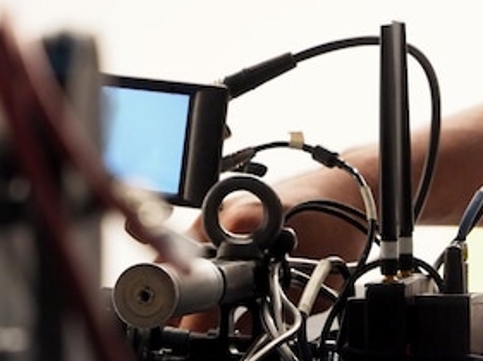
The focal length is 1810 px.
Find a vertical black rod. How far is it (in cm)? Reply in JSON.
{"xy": [394, 153], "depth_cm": 120.8}
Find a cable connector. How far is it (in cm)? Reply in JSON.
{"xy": [258, 74], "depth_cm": 141.1}
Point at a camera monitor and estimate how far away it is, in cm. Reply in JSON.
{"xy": [164, 134], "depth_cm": 131.8}
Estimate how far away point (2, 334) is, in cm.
79.6
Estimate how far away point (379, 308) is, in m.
1.17
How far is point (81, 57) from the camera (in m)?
0.81
